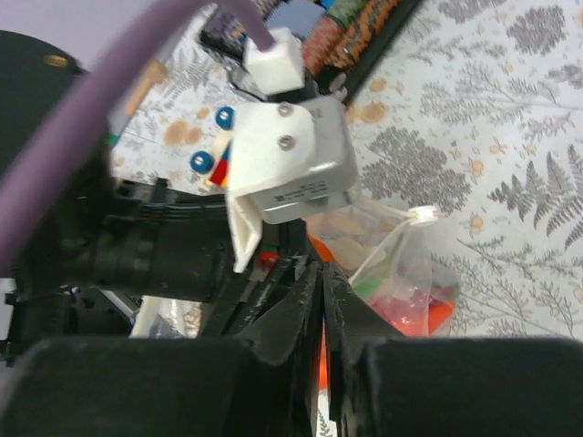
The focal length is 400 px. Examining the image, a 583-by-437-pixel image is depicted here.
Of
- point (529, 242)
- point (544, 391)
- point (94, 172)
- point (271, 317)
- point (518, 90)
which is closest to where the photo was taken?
point (544, 391)

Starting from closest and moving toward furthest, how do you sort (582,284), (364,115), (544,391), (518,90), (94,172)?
(544,391) → (94,172) → (582,284) → (518,90) → (364,115)

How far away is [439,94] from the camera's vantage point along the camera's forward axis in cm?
43.2

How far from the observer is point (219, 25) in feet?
1.951

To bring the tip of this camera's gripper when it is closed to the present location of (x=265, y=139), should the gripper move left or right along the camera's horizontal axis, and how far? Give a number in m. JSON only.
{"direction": "left", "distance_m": 0.021}

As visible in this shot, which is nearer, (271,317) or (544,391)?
(544,391)

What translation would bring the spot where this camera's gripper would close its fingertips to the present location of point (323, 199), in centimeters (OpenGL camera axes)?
(0.0, 2.7, 0.0)

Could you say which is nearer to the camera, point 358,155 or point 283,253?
point 283,253

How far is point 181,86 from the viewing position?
0.660m

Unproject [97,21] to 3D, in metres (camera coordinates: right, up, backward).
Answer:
(-0.321, 0.328, -0.682)

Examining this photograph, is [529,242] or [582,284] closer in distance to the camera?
[582,284]

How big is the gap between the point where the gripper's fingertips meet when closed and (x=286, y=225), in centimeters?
4.4

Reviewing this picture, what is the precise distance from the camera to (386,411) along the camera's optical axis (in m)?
0.030

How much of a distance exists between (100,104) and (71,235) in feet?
0.353

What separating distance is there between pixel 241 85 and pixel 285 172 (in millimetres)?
494

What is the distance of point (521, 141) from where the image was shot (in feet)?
1.223

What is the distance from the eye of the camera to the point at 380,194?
0.429 m

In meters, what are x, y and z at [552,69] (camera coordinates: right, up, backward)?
(0.268, 0.153, -0.380)

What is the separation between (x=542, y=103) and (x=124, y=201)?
394mm

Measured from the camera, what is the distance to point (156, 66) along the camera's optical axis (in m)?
0.678

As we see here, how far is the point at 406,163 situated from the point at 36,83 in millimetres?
364

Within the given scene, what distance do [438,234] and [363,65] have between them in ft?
0.729

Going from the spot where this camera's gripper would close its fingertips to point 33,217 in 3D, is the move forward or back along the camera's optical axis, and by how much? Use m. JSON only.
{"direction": "back", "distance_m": 0.078}

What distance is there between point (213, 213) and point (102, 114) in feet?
0.398

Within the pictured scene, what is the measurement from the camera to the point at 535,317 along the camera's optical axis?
32.1 centimetres

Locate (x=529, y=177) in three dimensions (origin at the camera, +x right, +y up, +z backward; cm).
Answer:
(22.9, 4.0, -35.8)

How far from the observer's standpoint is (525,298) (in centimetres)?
32.9
